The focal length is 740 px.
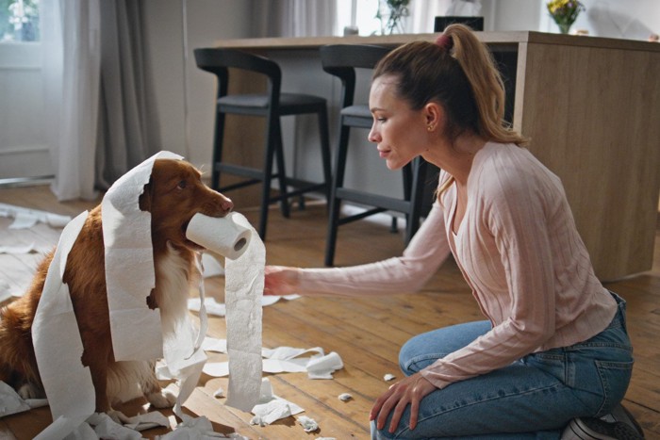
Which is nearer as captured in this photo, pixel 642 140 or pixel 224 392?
pixel 224 392

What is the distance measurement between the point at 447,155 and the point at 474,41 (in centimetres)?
21

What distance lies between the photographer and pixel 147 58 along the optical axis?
15.6ft

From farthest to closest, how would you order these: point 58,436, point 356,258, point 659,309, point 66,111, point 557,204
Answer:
point 66,111 → point 356,258 → point 659,309 → point 58,436 → point 557,204

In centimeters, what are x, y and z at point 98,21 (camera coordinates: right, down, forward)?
(-136, -117, 436)

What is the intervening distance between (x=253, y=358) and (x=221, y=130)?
2.23 metres

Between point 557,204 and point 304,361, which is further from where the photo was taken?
point 304,361

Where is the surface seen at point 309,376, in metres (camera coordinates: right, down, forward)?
(-0.05, 0.40, 1.91)

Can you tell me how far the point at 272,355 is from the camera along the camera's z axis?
6.69 ft

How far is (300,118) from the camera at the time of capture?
165 inches

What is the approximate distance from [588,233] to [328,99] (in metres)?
1.73

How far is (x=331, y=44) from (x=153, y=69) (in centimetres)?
231

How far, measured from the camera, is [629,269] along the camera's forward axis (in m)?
2.86

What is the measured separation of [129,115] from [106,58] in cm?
37

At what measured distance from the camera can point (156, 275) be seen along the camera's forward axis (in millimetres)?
1552

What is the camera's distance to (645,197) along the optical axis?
9.33 ft

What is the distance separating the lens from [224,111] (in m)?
3.49

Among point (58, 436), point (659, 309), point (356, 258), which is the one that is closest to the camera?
point (58, 436)

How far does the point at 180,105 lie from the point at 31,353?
12.3 feet

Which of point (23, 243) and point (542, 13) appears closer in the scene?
point (23, 243)

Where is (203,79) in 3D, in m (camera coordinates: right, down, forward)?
(-0.90, -1.00, 5.29)

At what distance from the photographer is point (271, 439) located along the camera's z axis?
5.16 ft

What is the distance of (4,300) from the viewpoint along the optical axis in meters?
2.46
